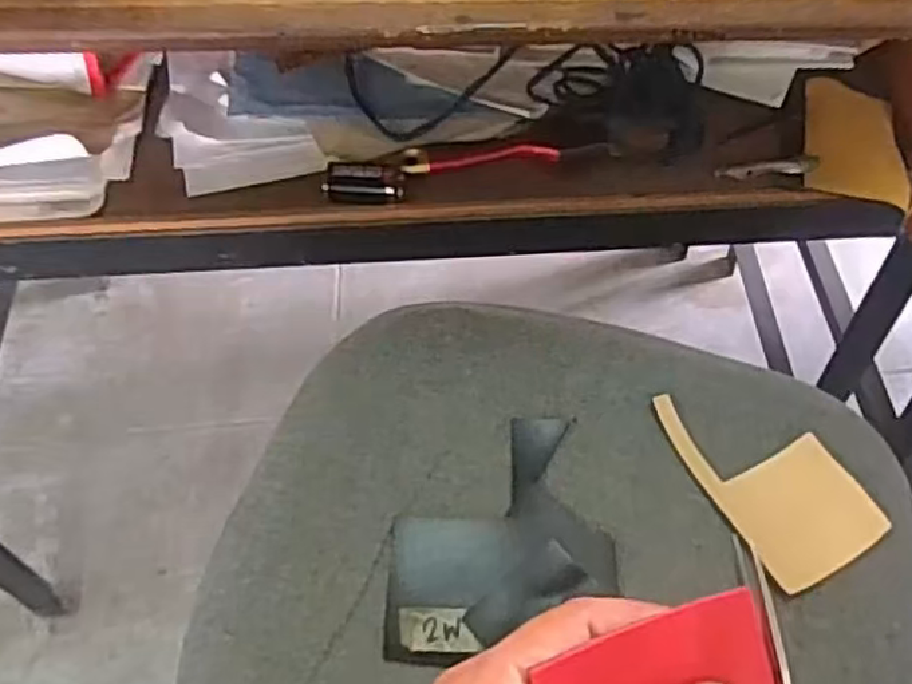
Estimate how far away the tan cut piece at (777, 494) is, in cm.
56.2
